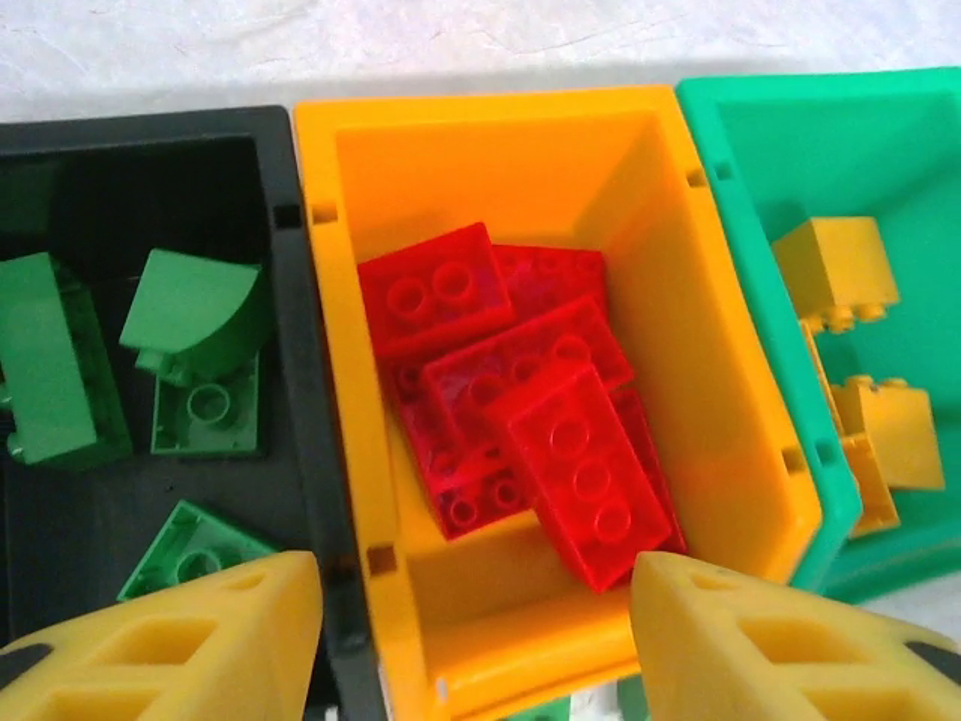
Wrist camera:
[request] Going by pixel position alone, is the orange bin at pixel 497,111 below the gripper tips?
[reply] No.
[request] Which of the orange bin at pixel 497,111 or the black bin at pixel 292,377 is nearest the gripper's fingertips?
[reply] The black bin.
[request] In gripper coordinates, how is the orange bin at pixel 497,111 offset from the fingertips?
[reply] 0.7 cm to the right / 6.3 cm up / 12.0 cm forward.
